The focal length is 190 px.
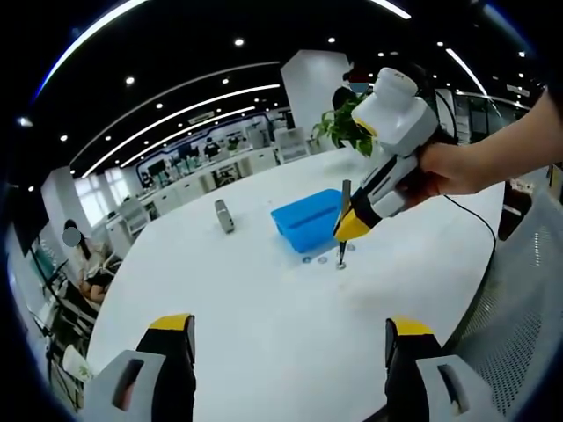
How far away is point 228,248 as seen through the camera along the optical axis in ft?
1.374

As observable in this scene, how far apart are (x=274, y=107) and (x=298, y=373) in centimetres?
603.8

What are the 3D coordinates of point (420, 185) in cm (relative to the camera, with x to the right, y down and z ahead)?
(14.5, -4.8, 16.9)

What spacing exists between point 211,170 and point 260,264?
8.801 feet

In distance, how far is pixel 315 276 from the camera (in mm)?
285

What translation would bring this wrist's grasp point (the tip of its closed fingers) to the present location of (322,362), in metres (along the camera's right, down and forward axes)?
(0.030, 0.090, 0.050)

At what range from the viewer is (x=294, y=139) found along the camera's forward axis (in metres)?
2.577

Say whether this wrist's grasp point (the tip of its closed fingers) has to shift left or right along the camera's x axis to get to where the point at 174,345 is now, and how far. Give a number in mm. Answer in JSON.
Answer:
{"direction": "left", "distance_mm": 58}

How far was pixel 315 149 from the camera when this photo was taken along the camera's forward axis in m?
2.690

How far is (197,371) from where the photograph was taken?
0.553 ft

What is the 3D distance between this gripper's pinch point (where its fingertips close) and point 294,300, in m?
0.146

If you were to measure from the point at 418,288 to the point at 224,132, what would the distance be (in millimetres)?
5702

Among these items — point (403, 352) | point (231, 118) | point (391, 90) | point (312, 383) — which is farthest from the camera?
point (231, 118)

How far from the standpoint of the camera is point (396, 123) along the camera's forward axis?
0.121 m

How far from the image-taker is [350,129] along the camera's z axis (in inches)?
24.18

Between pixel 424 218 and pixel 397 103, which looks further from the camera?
pixel 424 218

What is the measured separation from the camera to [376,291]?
229 mm

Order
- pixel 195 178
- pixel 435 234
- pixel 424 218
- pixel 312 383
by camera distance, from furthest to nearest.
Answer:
pixel 195 178 > pixel 424 218 > pixel 435 234 > pixel 312 383

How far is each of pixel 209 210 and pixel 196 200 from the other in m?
0.313

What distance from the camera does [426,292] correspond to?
0.196 metres

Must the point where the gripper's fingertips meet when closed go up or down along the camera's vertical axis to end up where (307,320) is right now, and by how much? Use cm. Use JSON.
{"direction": "down", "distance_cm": 6.1}

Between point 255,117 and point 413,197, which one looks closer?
point 413,197

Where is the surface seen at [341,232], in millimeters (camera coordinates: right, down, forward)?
(56, 4, 206)

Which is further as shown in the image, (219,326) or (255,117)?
(255,117)

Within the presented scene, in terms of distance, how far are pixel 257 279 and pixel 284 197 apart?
14.01 inches

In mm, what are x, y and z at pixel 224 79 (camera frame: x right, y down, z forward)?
(-1446, -3194, 2816)

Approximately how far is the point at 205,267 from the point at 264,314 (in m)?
0.204
